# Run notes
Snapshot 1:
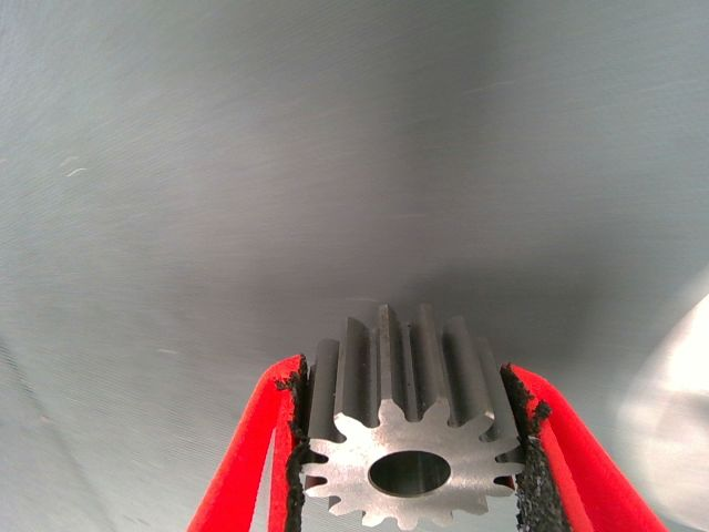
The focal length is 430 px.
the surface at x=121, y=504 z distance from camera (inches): 6
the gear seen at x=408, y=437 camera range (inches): 3
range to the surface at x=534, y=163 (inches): 3
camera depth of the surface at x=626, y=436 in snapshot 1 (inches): 5
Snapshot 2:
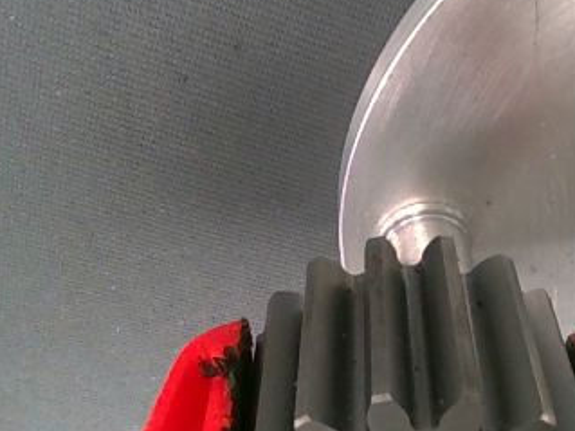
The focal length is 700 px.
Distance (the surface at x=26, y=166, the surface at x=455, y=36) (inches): 3
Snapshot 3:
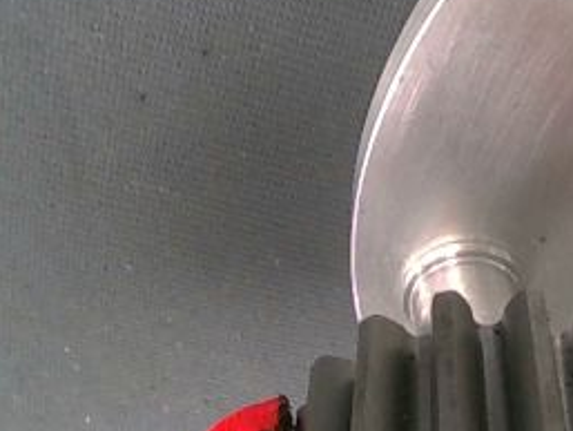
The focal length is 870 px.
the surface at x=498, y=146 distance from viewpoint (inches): 4
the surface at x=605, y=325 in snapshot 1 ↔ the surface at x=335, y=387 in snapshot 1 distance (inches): 3
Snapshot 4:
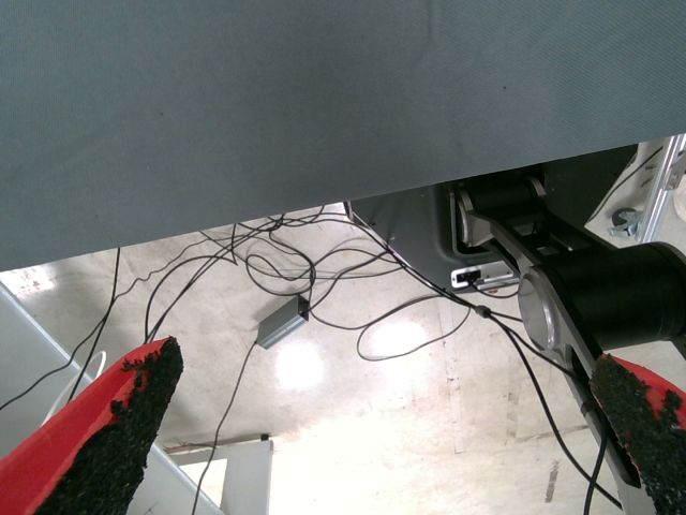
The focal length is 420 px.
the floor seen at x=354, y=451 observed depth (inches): 76
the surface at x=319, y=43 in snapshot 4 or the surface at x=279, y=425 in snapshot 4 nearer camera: surface at x=319, y=43 in snapshot 4
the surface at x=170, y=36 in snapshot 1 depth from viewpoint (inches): 3
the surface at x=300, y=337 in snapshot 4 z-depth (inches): 58
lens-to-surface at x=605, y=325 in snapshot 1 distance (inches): 4
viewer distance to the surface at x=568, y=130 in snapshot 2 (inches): 4
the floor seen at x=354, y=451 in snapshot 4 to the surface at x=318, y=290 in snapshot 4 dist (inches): 39
